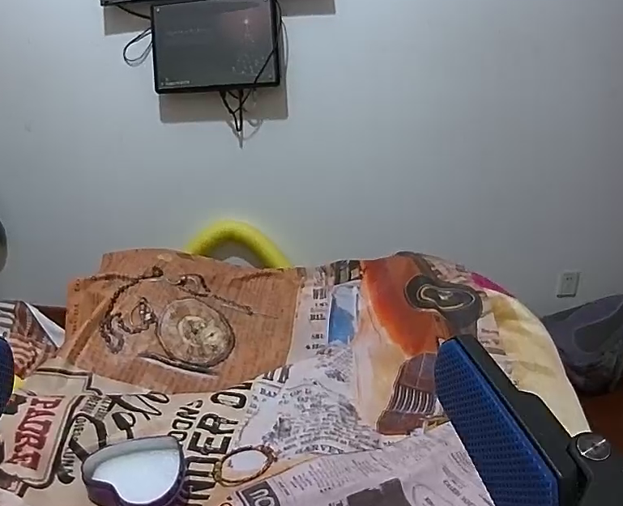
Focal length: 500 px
The front-to-back separation from the point at [185, 64] back to the point at [531, 306] is 0.31 m.
Measured from the camera, the point at [556, 35] is 1.44 m away.
A string stretched from the point at [556, 35] to the point at [117, 65] would measure 1.50 m.
Of the point at [456, 376] and the point at [224, 220], the more distant from the viewpoint is the point at [224, 220].
Measured from the camera, the point at [117, 65] is 1.49 m away.
